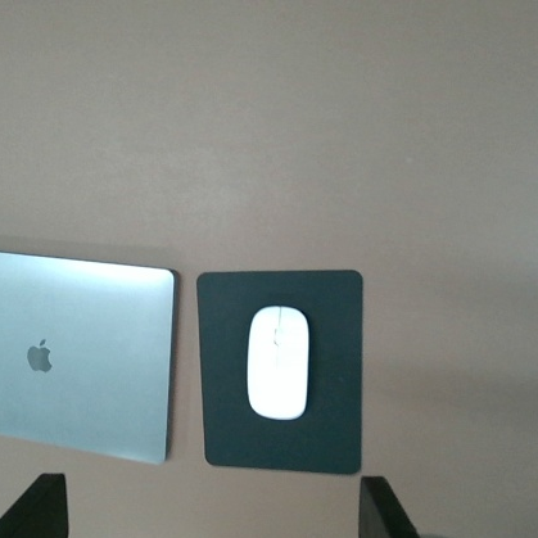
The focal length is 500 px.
(1) Find: distance between gripper tips and the closed silver laptop at pixel (49, 353). Roughly is fine.
Solution: roughly 43 centimetres
